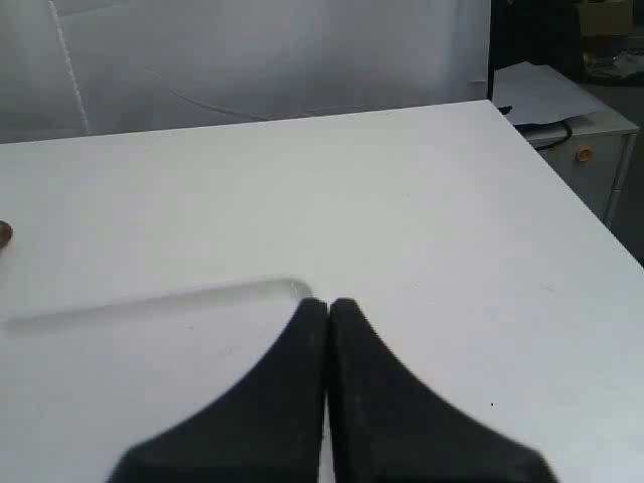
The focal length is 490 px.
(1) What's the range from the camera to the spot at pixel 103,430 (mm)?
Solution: 312mm
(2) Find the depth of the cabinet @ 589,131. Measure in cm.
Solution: 96.0cm
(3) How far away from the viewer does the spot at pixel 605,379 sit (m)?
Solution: 0.319m
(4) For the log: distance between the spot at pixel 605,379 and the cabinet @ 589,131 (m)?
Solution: 0.773m
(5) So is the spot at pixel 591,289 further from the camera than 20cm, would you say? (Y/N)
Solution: Y
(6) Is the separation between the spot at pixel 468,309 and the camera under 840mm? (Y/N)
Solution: Y
